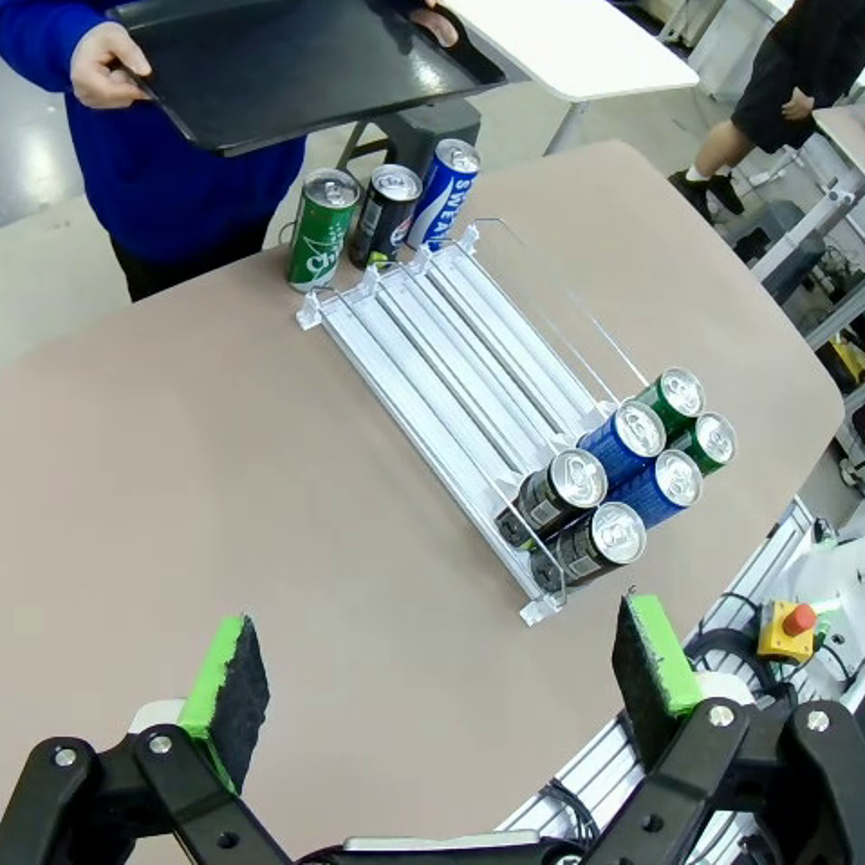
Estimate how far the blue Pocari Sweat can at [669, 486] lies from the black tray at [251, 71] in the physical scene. It's about 550 mm.
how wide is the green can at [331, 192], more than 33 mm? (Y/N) Y
